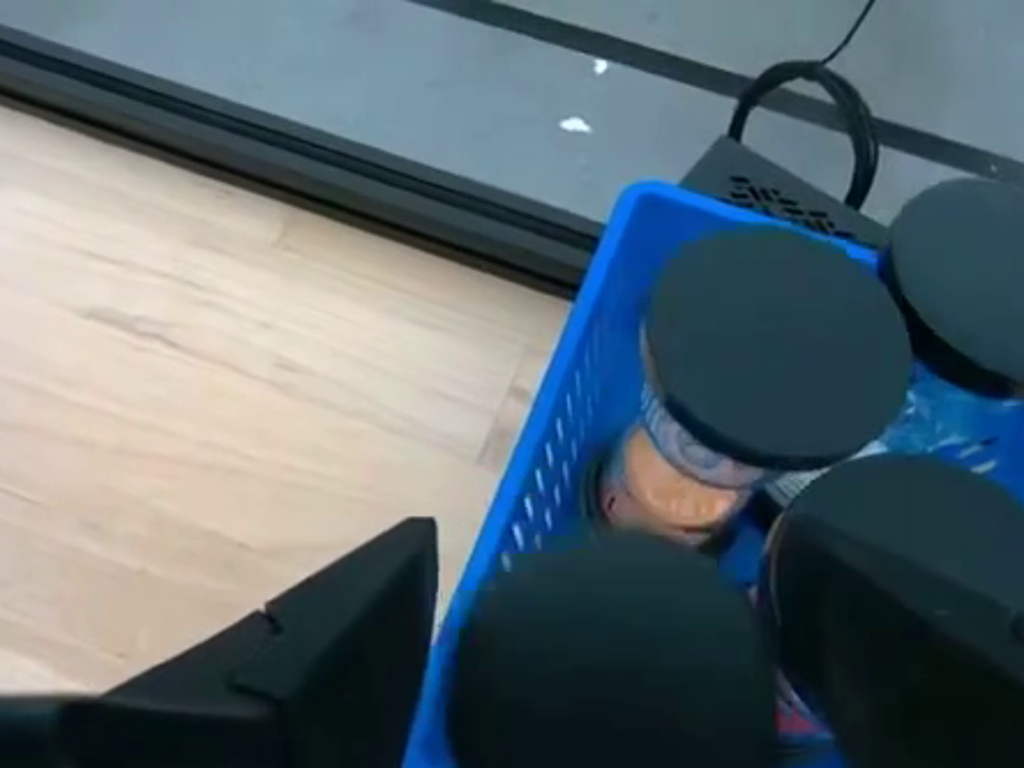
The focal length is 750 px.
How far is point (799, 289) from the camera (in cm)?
12.2
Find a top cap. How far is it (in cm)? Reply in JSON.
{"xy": [776, 330], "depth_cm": 11.9}
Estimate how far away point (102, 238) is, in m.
0.251
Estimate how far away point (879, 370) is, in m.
0.118
